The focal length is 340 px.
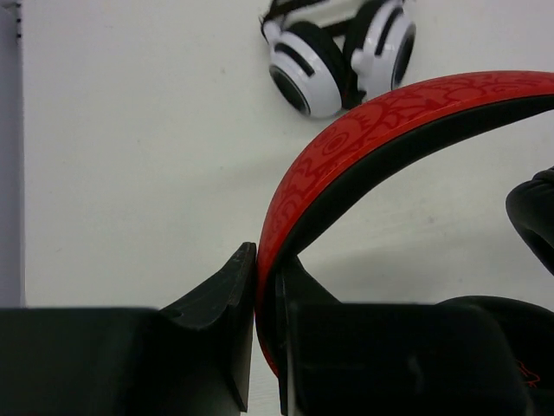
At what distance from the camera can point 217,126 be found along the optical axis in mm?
422

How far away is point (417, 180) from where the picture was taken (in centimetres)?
36.5

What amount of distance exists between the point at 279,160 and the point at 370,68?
0.464 ft

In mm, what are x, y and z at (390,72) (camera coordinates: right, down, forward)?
(106, -133, 319)

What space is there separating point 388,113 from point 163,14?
1.610 ft

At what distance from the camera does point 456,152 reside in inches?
14.27

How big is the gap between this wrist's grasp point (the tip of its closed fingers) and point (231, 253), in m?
0.246

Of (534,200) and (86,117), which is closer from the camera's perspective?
(534,200)

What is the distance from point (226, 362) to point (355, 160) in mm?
60

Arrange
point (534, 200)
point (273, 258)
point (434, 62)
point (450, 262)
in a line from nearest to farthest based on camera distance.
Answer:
point (273, 258)
point (534, 200)
point (450, 262)
point (434, 62)

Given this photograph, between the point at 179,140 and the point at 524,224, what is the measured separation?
382 millimetres

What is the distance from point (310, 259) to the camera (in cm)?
37.0

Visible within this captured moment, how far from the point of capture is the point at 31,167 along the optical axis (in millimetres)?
463

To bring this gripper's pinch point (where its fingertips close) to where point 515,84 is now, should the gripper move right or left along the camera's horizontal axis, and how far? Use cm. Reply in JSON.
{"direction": "right", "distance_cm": 6.9}

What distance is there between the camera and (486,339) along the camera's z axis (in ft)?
0.104

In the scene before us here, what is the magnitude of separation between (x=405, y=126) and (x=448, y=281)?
0.301 m

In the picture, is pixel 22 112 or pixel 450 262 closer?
pixel 450 262

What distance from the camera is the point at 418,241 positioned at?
353mm

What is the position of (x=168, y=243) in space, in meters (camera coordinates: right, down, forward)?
(-0.133, 0.037, 0.405)

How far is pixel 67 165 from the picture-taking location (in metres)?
0.452

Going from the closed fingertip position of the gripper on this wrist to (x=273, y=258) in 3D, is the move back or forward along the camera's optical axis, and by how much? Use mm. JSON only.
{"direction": "back", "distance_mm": 41}

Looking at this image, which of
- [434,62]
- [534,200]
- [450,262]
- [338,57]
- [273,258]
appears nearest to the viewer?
[273,258]

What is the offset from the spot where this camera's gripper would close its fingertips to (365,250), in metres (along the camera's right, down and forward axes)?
(0.098, 0.025, 0.212)

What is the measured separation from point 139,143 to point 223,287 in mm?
398

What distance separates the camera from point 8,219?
0.461 metres

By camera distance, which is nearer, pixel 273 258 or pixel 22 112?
pixel 273 258

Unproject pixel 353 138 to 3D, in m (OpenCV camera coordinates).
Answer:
(0.022, -0.021, 0.098)
